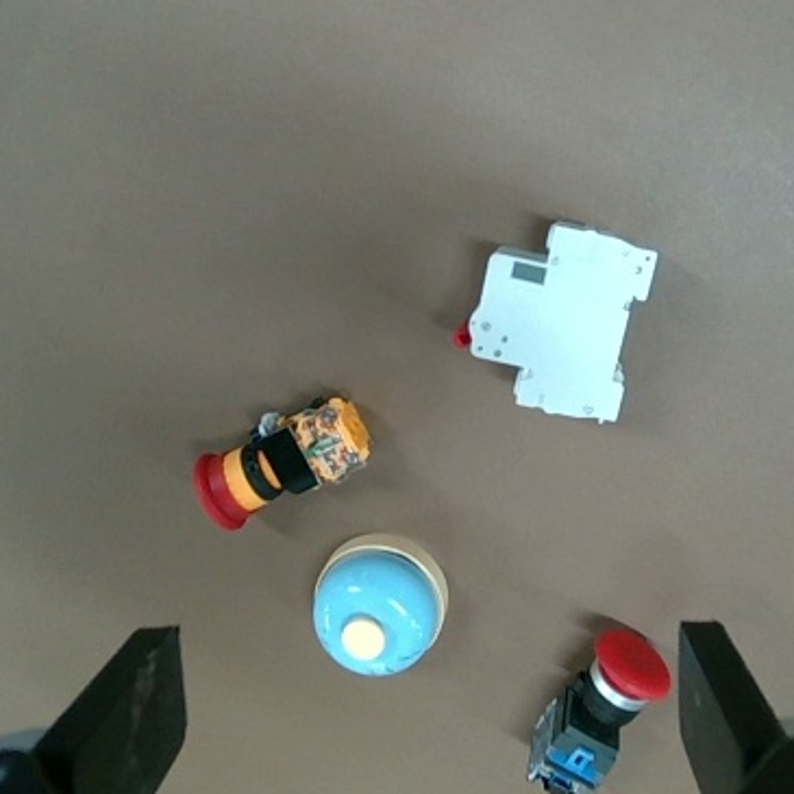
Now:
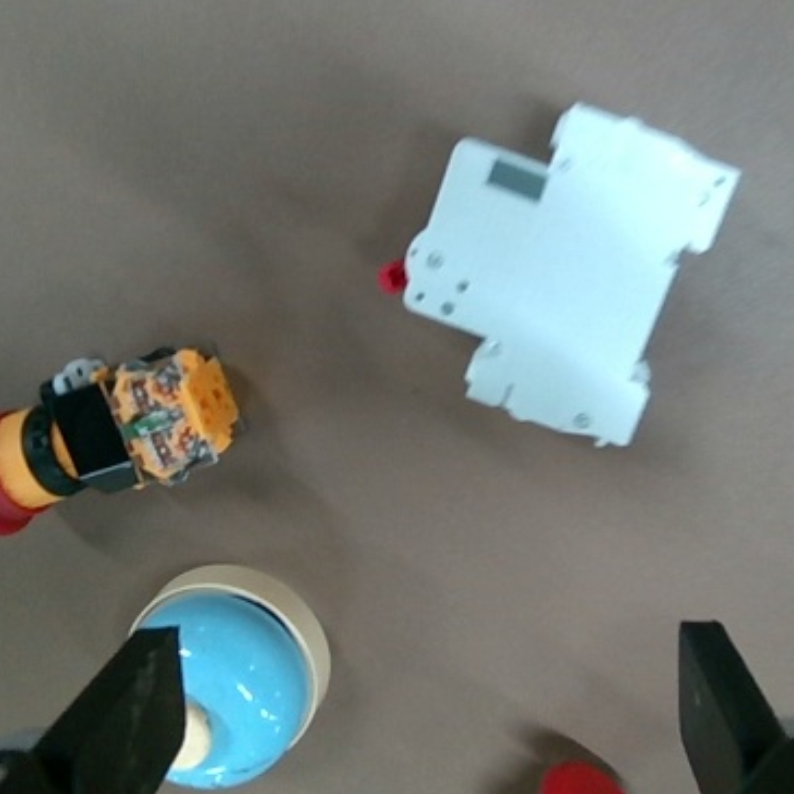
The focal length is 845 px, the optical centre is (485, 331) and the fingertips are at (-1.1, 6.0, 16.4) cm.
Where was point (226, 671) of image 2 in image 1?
[387, 596]
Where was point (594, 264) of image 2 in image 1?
[581, 316]
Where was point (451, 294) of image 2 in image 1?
[498, 345]
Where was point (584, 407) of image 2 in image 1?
[587, 401]
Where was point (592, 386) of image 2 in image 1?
[591, 388]
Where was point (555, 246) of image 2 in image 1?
[556, 309]
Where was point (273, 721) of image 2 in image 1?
[418, 628]
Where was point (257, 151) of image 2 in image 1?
[362, 266]
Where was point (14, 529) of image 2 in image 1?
[239, 525]
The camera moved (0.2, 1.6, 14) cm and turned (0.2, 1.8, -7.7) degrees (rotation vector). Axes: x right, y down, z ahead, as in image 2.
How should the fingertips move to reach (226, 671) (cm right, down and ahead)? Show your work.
Match in image 1: (387, 596)
Lens distortion: small
With the camera's turn undone = (387, 596) rotated by (-0.2, -1.8, 7.7) degrees = (325, 583)
Parallax in x = 325 − 226 = 99 px
Pixels from centre = 325 − 485 = -160 px
Depth = (focal length × move right − pixels from centre × move ahead) ÷ parallax = (845 × 0.2 − (-160) × 14) ÷ 99 = (169 − (-2240)) ÷ 99 = 2409 ÷ 99 = 24.3 cm
Right of the camera = (x − centre x) × depth ÷ focal length = (226 − 485) × 24.3 ÷ 845 = -7.4 cm
Down from the camera = (y − centre y) × depth ÷ focal length = (671 − 331) × 24.3 ÷ 845 = 9.8 cm
Offset = (right, down, depth) − fingertips = (-7.4, 9.8, 24.3) − (-1.1, 6.0, 16.4) = (-6.3, 3.8, 7.9) cm
Between the fingers? no
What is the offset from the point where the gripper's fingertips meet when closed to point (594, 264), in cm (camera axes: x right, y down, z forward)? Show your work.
Match in image 1: (581, 316)
Lens distortion: small
With the camera's turn undone = (581, 316) rotated by (-0.2, -1.8, 7.7) degrees = (555, 330)
Parallax in y = 330 − 264 = 66 px
Pixels from centre = 330 − 331 = -1 px
Depth = (focal length × move down − pixels from centre × move ahead) ÷ parallax = (845 × 1.6 − (-1) × 14) ÷ 66 = (1352 − (-14)) ÷ 66 = 1366 ÷ 66 = 20.7 cm
Right of the camera = (x − centre x) × depth ÷ focal length = (594 − 485) × 20.7 ÷ 845 = 2.7 cm
Down from the camera = (y − centre y) × depth ÷ focal length = (264 − 331) × 20.7 ÷ 845 = -1.6 cm
Offset = (right, down, depth) − fingertips = (2.7, -1.6, 20.7) − (-1.1, 6.0, 16.4) = (3.8, -7.6, 4.3) cm
Between the fingers? no
